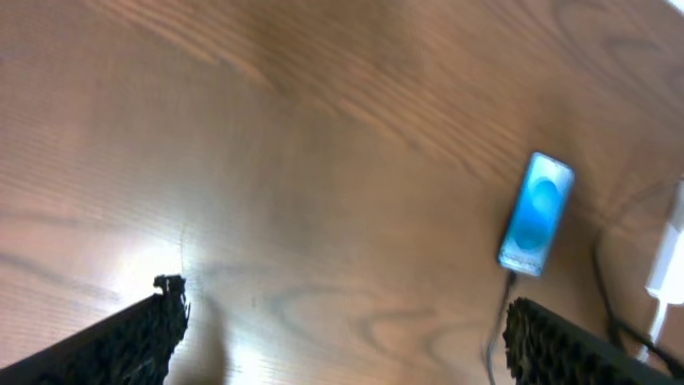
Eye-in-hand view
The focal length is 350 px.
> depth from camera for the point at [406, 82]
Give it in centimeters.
Around 40.4 centimeters
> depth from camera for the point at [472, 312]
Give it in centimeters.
Around 46.9 centimeters
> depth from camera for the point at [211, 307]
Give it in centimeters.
Around 37.1 centimeters
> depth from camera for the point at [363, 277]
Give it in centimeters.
Around 41.8 centimeters
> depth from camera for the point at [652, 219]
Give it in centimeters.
Around 55.2 centimeters
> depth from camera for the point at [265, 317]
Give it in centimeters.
Around 39.0 centimeters
